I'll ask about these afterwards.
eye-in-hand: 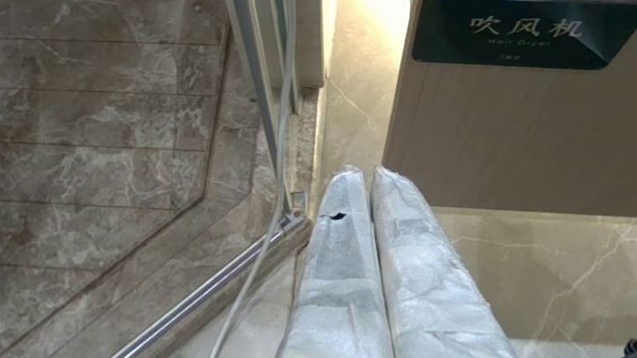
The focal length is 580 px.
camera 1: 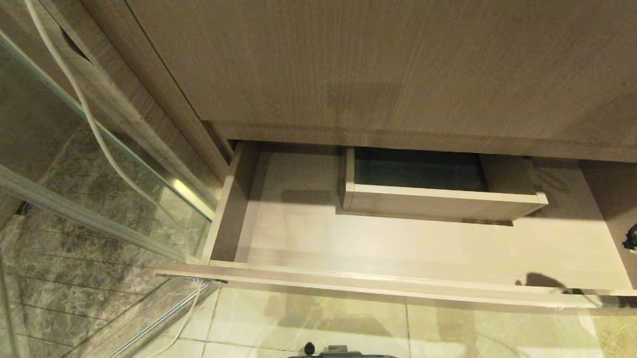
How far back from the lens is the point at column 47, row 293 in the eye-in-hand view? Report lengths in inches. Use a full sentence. The point at column 47, row 293 in the eye-in-hand view has a depth from the camera of 21.6 in.
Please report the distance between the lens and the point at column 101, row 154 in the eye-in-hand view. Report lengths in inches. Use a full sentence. The point at column 101, row 154 in the eye-in-hand view is at a depth of 24.3 in.
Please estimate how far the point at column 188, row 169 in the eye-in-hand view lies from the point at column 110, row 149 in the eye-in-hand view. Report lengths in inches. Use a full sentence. As the crow flies, the point at column 188, row 169 in the eye-in-hand view to the point at column 110, row 149 in the eye-in-hand view is 3.5 in.
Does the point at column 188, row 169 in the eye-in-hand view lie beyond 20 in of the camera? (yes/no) yes
